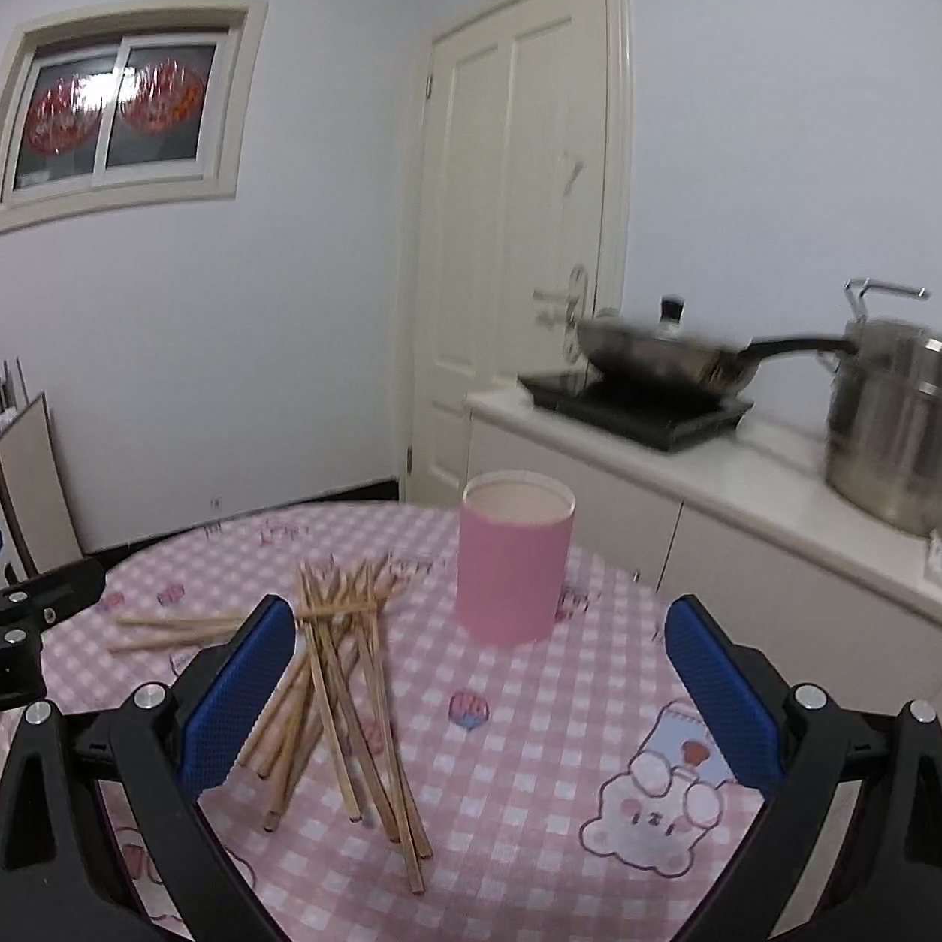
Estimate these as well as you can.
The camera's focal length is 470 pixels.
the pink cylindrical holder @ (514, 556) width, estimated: 8 centimeters.
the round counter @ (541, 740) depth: 25 centimeters.
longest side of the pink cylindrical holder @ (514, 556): 14 centimeters.
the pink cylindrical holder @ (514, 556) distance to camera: 30 centimeters.
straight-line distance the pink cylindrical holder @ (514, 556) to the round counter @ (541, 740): 12 centimeters.
